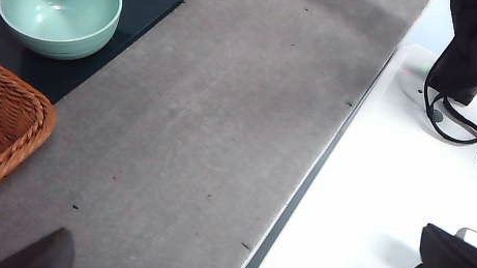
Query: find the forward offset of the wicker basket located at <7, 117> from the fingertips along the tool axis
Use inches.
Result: 11.9 in
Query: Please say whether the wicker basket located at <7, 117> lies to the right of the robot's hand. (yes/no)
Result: no
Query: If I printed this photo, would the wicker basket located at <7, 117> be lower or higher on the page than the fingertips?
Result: higher
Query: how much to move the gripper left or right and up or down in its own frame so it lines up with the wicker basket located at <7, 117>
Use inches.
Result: left by 8.7 in and down by 2.8 in
